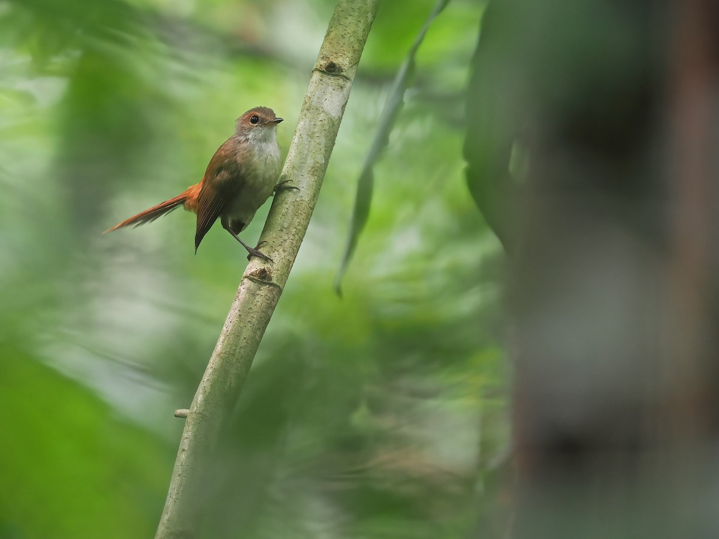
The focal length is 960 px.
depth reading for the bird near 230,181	573 millimeters
